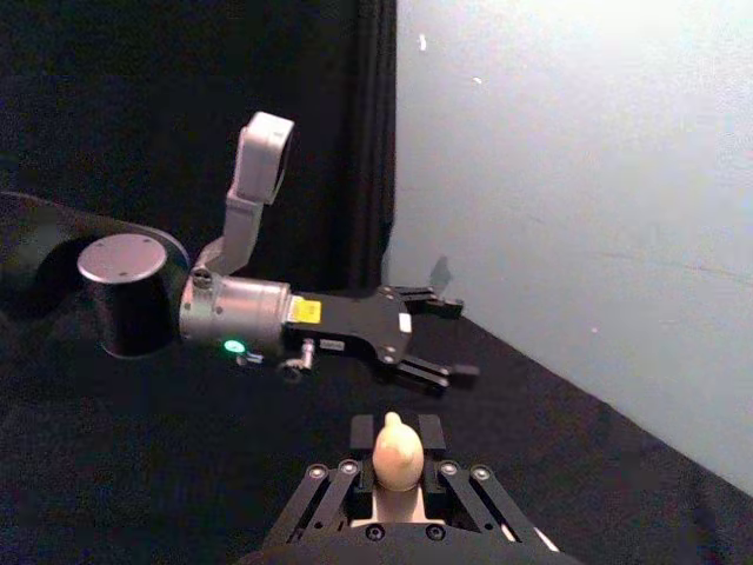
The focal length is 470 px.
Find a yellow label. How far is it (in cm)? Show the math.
Pixel: (306, 311)
Opposite edges: (289, 308), (322, 314)
Size in the image = sqrt((322 - 289)^2 + (314 - 308)^2) = 34 px
Physical size: about 2.5 cm
Distance from the camera = focal length * physical size / size in the image = 470 * 2.5 / 34 = 34.6 cm
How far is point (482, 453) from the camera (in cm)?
43.0
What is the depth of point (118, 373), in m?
0.520
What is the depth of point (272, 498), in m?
0.358
